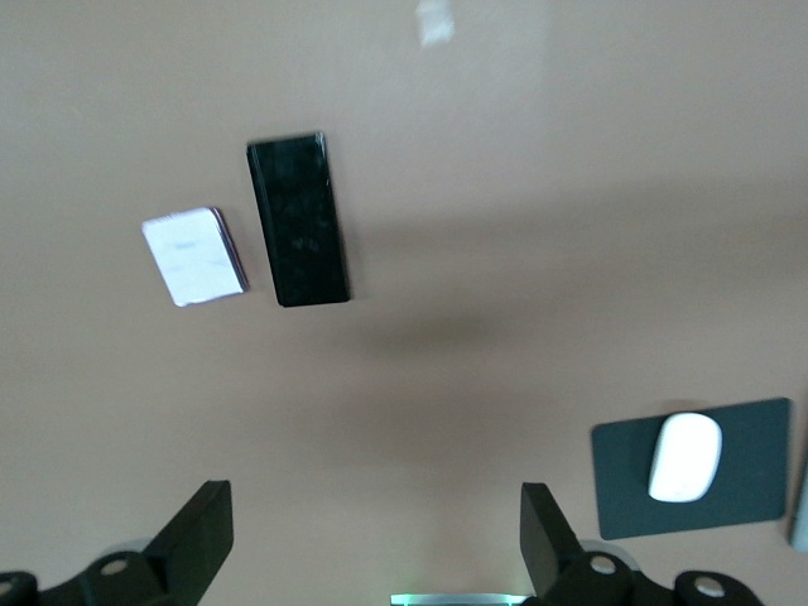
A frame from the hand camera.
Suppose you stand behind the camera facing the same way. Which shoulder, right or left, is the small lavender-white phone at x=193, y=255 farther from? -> right
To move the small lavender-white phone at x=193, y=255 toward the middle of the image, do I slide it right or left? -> right
